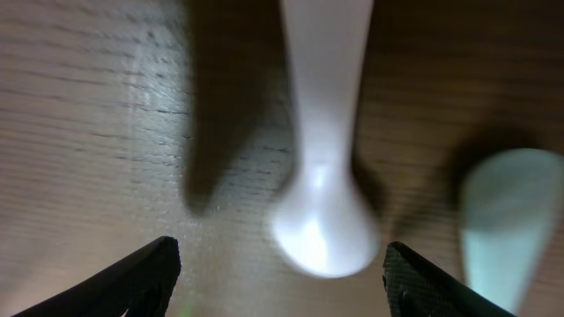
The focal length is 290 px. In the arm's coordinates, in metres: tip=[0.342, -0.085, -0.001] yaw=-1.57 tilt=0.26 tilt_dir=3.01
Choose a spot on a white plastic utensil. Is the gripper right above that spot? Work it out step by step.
White plastic utensil: pixel (326, 233)
Spot straight below the gripper: (280, 237)
Offset right in the image ~ 0.016 m
Offset up in the image ~ 0.005 m
Image right, in the arm's axes = (cos(yaw), sin(yaw)) = (cos(-1.57), sin(-1.57)) = (0.001, -1.000)
Image up, in the arm's axes = (-sin(yaw), cos(yaw)) = (1.000, 0.001)
Move = offset right * image right + offset up * image up = 0.016 * (0.001, -1.000) + 0.005 * (1.000, 0.001) = (0.005, -0.016) m
New position = tip + move = (0.342, -0.085) + (0.005, -0.016) = (0.347, -0.101) m
Length of the move = sqrt(0.005**2 + (-0.016)**2) = 0.017 m
Lined up (within 0.02 m)? 0.017 < 0.02, so yes
